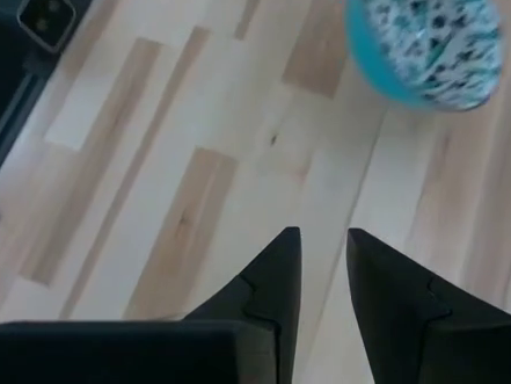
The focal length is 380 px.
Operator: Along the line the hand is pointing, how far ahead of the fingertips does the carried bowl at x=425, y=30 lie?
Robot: 16 centimeters.
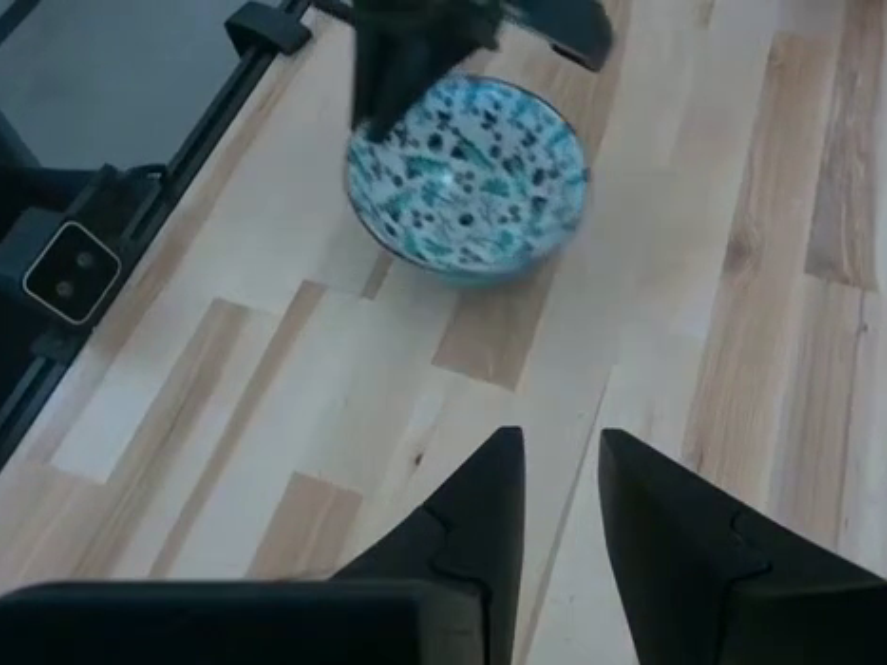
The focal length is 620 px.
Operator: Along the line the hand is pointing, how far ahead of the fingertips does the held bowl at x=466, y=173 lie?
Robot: 26 centimeters.
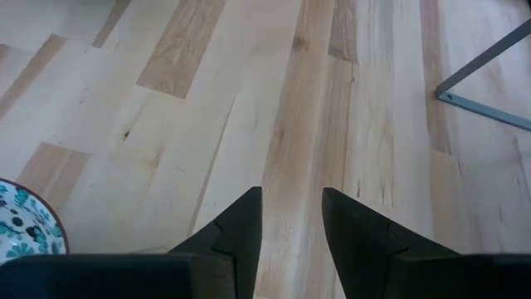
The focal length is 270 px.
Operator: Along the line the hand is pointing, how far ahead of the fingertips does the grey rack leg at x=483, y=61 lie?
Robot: 19 centimeters.
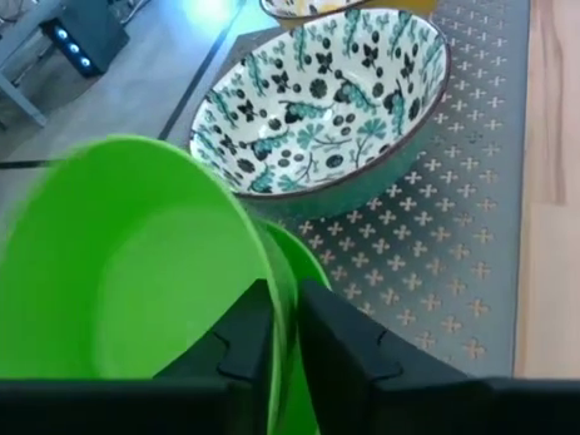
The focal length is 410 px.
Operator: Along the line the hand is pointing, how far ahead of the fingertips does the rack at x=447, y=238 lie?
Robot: 6 centimeters.
